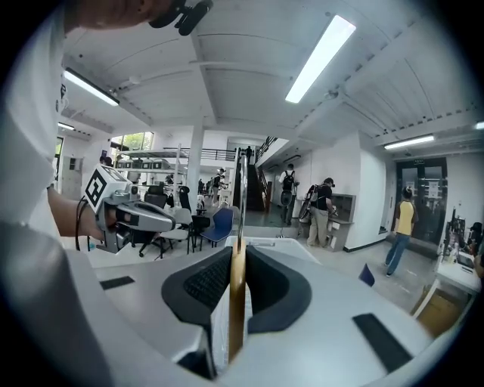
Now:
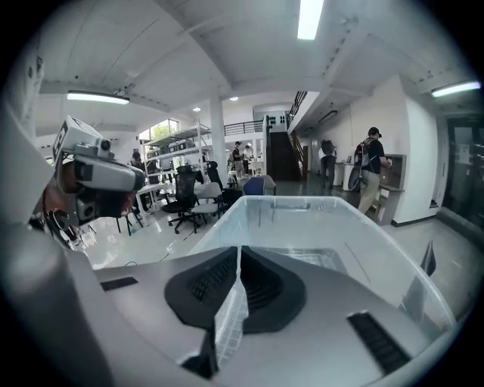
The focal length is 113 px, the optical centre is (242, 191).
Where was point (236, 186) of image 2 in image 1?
[203, 212]
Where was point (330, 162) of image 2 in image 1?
[290, 197]
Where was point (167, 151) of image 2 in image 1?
[140, 166]
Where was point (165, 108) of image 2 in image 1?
[148, 121]
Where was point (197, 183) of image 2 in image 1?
[166, 206]
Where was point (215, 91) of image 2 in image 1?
[201, 121]
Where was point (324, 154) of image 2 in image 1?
[285, 189]
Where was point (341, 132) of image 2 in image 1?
[302, 173]
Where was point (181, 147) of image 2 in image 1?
[155, 166]
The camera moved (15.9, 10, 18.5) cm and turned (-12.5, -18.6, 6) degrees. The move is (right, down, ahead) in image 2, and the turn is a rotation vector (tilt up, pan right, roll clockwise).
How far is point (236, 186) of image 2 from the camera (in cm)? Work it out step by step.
Match in image 1: (203, 212)
Lens distortion: small
Without the rotation = (203, 212) rotated by (12.5, 18.6, -6) degrees = (242, 188)
Disparity in x = 242 - 236 = 6 px, too small to triangulate
Depth ≈ 275.4 cm
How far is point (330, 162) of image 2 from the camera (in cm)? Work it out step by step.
Match in image 1: (290, 197)
Lens distortion: too large to triangulate
Depth ≈ 257.8 cm
